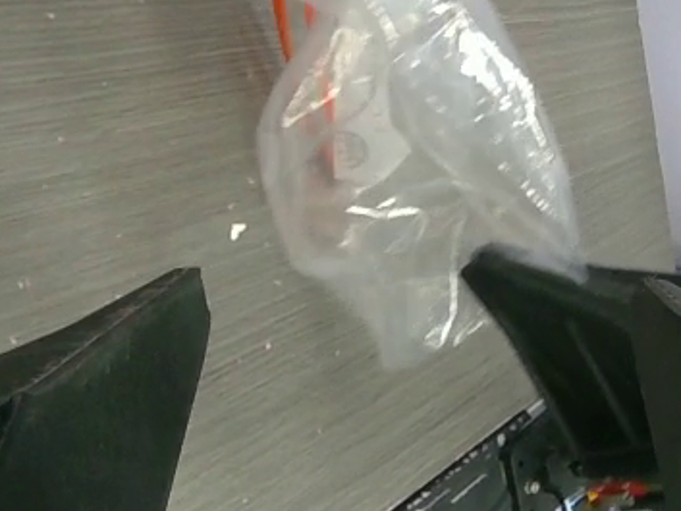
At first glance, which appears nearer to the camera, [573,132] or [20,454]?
[20,454]

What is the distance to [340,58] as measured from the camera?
0.774 feet

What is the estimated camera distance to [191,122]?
0.378 m

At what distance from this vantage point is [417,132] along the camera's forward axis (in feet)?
0.755

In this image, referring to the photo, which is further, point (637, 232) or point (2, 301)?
point (637, 232)

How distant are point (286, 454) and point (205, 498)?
50mm

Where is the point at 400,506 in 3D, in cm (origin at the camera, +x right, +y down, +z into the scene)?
(3.8, 15.4, 47.6)

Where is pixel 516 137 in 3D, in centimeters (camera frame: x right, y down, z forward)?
(5.4, -3.6, 22.5)

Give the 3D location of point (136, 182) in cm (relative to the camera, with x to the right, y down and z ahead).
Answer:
(-9.3, -3.4, 35.9)

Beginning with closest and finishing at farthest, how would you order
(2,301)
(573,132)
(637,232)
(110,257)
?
(2,301), (110,257), (573,132), (637,232)

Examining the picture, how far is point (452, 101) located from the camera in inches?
8.81

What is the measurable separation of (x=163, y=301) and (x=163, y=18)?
272 mm

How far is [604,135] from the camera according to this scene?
0.657 m

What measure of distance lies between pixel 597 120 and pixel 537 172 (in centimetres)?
46.4

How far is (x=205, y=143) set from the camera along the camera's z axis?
1.255 feet

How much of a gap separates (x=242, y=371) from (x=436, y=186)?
0.197 metres

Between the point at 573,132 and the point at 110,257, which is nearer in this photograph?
the point at 110,257

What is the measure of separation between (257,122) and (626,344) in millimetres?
240

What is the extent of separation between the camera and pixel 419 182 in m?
0.238

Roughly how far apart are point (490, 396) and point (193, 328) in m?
0.423

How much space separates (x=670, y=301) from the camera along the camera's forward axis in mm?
122

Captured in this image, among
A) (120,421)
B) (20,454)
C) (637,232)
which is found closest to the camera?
(20,454)

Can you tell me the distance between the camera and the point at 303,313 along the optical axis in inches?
16.67
